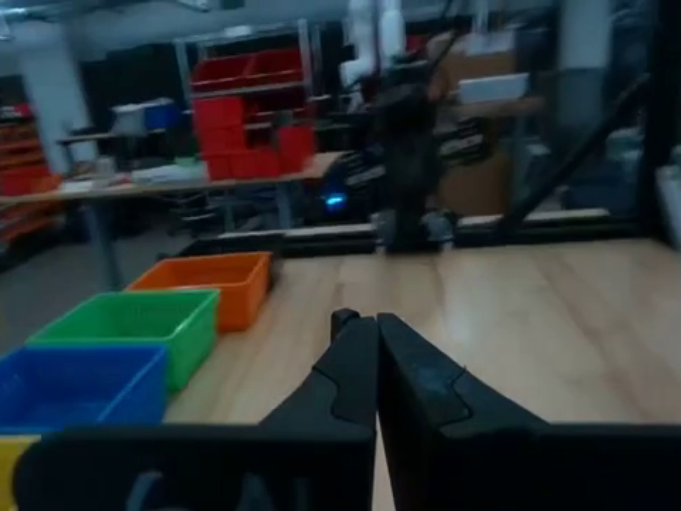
**Question:** Between pixel <212, 403> and pixel <358, 410>, what's the distance, in m? Format: JSON
**Answer:** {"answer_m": 0.40}

**Question:** How far into the scene is pixel <236, 209>, counting from the camera, in m? Format: JSON
**Answer:** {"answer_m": 3.72}

**Question:** does pixel <0, 87> exceed 11 meters in distance from the camera
Format: JSON
**Answer:** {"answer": false}

**Question:** Is it pixel <172, 183> or pixel <212, 403> that's closer to the camera? Format: JSON
**Answer:** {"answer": "pixel <212, 403>"}

**Question:** Tell me how far into the scene pixel <358, 410> sits, measured from the camera. In m, please. Format: JSON
**Answer:** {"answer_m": 0.06}

**Question:** Say which is more distant from the camera: pixel <524, 124> or pixel <661, 361>. Format: JSON
**Answer:** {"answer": "pixel <524, 124>"}

**Question:** how far is pixel <172, 183> from pixel <661, 361> in real life
In m, please. Format: JSON
**Answer:** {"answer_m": 2.44}

